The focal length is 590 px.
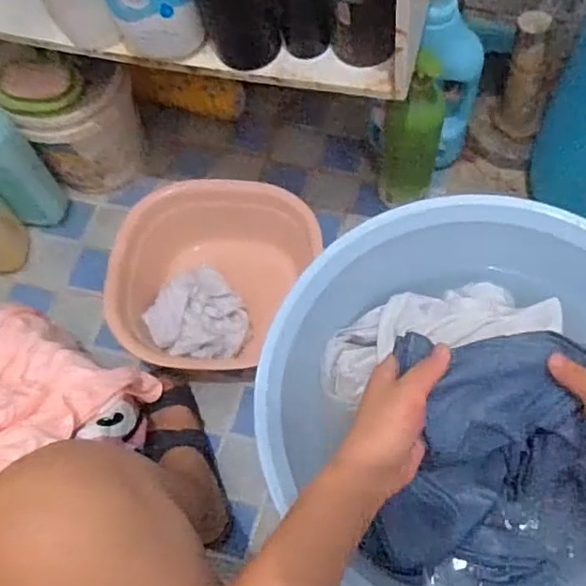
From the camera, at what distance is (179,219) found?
33.57 inches

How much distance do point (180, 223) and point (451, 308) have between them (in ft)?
1.42

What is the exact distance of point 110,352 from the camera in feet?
2.87

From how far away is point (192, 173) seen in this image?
1.06 metres

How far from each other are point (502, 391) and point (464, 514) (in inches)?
5.76

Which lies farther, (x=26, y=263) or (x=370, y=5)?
(x=26, y=263)

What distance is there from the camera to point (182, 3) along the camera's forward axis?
0.60 meters

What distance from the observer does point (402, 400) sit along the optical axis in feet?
1.24

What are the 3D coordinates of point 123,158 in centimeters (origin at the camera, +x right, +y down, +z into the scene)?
(-25.1, -20.1, 96.1)

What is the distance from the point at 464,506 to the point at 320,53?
18.49 inches

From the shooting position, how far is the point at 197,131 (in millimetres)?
1043

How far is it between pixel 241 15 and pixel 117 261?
365 mm

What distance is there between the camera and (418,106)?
29.77 inches

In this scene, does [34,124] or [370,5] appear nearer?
[370,5]

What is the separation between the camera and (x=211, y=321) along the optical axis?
814 millimetres

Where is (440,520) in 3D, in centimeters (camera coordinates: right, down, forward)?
(13.2, 20.3, 49.5)

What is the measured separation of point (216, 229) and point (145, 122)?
0.857 ft

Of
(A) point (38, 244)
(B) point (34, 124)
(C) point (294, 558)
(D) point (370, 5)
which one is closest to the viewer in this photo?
(C) point (294, 558)

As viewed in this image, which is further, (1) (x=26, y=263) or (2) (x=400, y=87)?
(1) (x=26, y=263)

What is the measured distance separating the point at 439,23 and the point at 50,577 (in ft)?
2.30

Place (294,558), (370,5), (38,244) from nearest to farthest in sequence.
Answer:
(294,558)
(370,5)
(38,244)

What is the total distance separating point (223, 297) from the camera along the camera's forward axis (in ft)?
2.74

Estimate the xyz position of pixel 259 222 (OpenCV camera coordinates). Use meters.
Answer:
(-0.042, -0.095, 0.844)
